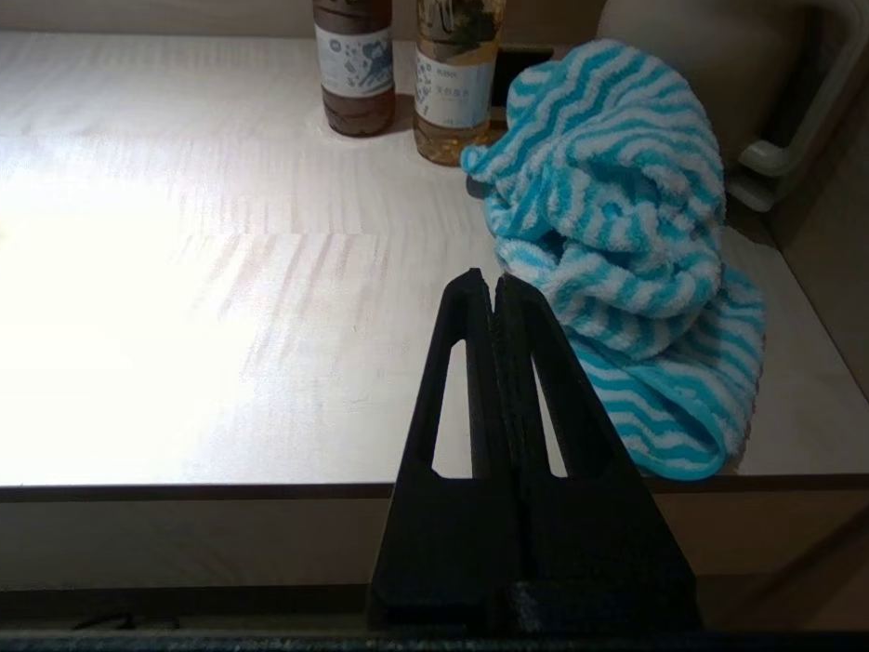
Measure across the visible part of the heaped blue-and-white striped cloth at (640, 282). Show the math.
Physical size ≈ 27.9 cm
Edge pixels: (553, 62), (715, 472)
Size in the image = √((715 - 553)² + (472 - 62)²) = 441 px
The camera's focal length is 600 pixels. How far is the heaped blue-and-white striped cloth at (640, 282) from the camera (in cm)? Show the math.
Depth = focal length · physical size / size in the image = 600 · 27.9 / 441 = 38.0 cm
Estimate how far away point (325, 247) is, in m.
0.444
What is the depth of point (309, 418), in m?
0.348
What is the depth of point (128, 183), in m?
0.485
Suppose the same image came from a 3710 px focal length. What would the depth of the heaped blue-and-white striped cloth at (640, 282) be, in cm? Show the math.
Depth = focal length · physical size / size in the image = 3710 · 27.9 / 441 = 234.7 cm
